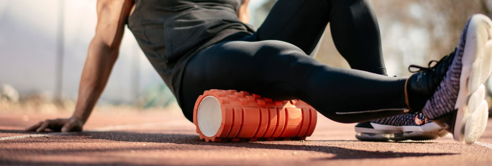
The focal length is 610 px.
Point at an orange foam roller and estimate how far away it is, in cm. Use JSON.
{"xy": [251, 118], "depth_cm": 160.7}
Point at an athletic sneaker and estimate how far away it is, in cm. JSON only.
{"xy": [399, 129], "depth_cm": 175.9}
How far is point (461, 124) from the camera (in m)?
1.275
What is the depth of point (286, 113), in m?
1.681
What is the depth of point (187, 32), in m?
1.773
